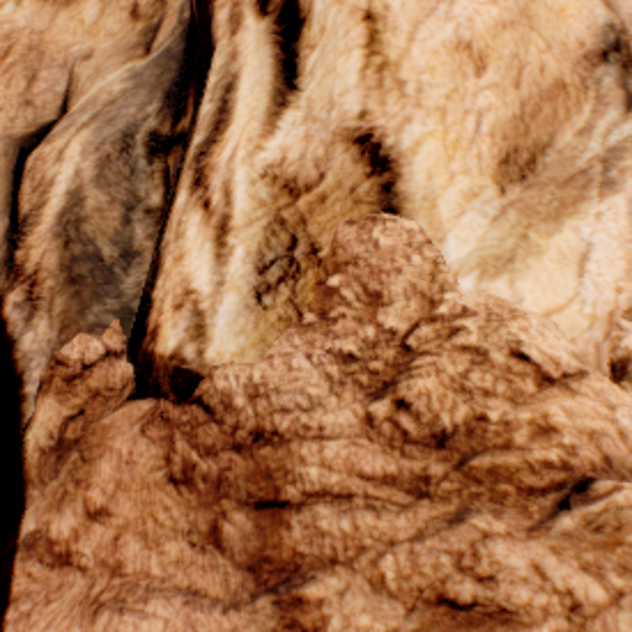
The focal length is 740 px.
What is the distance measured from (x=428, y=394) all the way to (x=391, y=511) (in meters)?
0.56

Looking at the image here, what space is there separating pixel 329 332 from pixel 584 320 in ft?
4.16

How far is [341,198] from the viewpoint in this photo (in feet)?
14.0

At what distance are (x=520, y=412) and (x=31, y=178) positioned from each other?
4.15 meters

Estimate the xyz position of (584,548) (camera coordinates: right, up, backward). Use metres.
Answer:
(0.97, -0.84, -2.99)

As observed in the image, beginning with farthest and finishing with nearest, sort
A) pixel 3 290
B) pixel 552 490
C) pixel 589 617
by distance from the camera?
pixel 3 290 > pixel 552 490 > pixel 589 617

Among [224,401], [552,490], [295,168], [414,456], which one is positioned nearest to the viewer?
[552,490]

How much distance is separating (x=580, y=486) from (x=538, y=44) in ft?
10.1

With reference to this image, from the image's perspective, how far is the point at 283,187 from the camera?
13.4 feet

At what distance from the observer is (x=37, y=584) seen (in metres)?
3.67

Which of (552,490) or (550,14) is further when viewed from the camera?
(550,14)

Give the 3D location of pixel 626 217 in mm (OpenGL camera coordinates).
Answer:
(1792, 610, -4606)

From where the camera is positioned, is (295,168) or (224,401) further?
(295,168)

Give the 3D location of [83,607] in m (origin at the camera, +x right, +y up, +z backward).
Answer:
(-1.10, -1.35, -3.43)

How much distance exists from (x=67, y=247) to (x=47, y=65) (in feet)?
8.29

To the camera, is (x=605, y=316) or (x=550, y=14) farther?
(x=550, y=14)

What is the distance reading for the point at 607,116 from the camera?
508cm

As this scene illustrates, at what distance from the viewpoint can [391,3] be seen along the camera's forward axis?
4362 millimetres

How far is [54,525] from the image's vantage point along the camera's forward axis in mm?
3845

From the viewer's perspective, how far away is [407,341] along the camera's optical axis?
3.77 meters

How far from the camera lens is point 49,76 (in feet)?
21.8

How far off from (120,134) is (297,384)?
3.02 m

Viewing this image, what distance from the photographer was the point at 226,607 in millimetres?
3349
